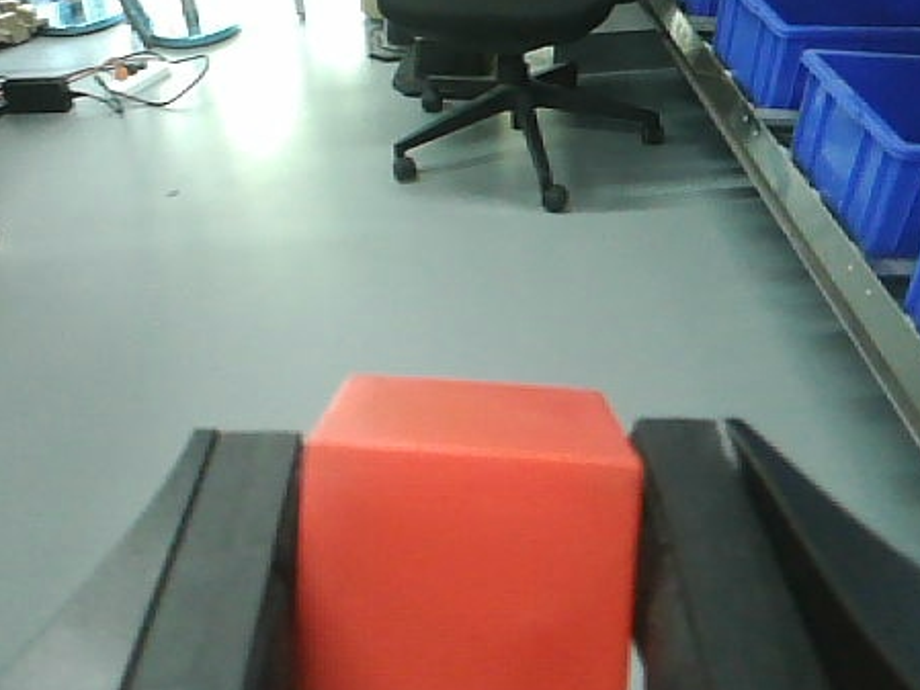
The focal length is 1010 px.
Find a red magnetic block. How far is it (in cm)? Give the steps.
Location: (470, 510)
Opposite edges: (300, 557), (634, 565)
Size in the image = √((634 - 300)² + (565 - 557)²) = 334 px
Actual size ≈ 3.1 cm
Depth = focal length · actual size / size in the image = 1010 · 3.1 / 334 = 9.4 cm
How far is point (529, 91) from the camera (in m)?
2.294
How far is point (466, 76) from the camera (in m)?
2.673
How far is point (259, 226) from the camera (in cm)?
216.3
